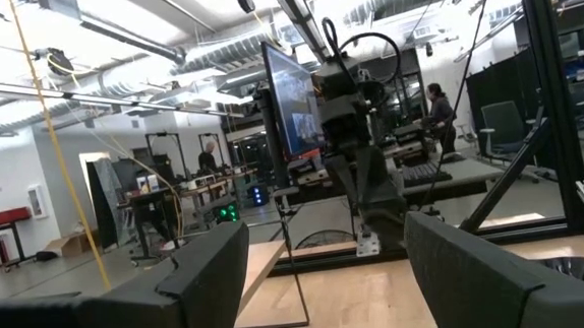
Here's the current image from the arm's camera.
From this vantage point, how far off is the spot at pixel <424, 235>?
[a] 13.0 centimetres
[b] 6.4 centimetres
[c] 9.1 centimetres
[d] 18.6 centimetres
c
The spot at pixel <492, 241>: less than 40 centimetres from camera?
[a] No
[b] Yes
a
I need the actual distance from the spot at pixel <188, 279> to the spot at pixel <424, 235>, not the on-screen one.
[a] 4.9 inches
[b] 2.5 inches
b
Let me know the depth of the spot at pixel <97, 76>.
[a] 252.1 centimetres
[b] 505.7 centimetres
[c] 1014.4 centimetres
b
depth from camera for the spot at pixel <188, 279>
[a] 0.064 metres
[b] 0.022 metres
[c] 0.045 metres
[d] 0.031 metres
a
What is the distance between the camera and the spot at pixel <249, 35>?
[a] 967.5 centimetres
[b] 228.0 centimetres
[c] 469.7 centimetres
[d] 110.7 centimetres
c
